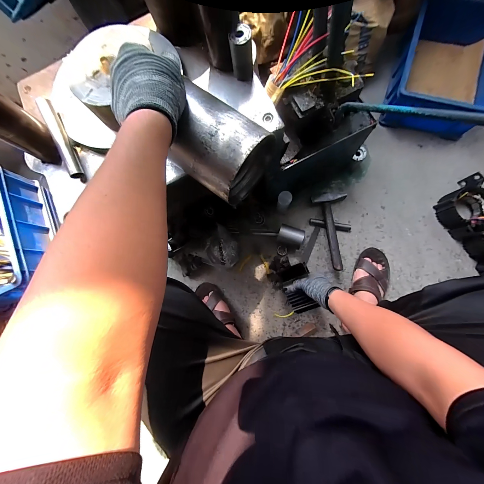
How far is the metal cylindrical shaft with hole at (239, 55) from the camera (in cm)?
40.0
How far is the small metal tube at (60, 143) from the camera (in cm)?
42.1
